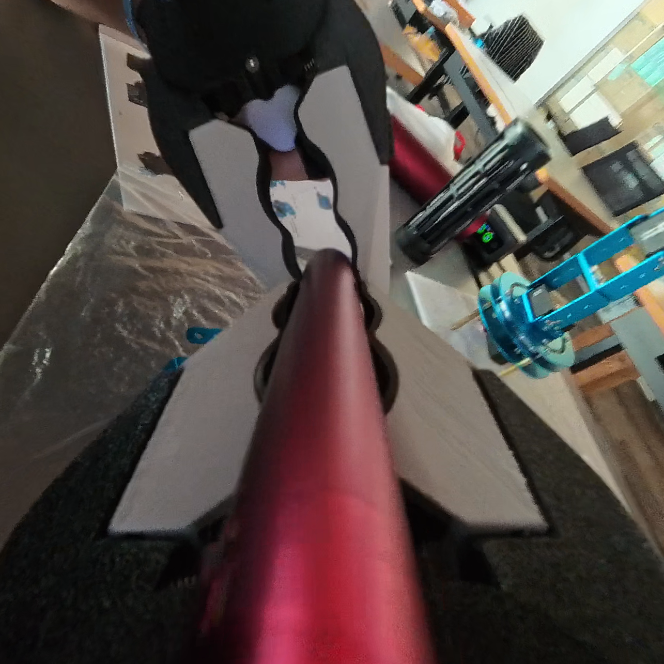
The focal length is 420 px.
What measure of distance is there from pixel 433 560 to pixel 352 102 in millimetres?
157

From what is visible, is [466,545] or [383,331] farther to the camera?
[383,331]

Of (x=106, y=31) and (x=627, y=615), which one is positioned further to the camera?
(x=106, y=31)

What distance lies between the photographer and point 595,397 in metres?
2.712

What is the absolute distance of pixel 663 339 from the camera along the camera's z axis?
3.601 feet

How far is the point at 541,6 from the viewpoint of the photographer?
4.730 m

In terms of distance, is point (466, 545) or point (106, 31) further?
point (106, 31)

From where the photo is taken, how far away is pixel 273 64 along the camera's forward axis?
159 mm

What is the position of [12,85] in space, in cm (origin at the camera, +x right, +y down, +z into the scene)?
(-22.4, -17.3, 29.0)

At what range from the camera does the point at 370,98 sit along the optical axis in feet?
0.519

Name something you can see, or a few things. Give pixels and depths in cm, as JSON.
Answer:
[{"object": "red tube", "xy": [335, 585], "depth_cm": 4.4}]

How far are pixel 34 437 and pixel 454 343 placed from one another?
0.388 meters

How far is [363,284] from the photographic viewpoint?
0.440 ft

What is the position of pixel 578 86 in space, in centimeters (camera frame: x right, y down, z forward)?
(272.7, -271.4, 456.9)

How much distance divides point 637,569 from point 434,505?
0.092ft

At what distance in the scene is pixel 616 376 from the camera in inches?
95.21

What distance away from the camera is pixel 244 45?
6.20 inches

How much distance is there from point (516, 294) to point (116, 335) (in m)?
0.388
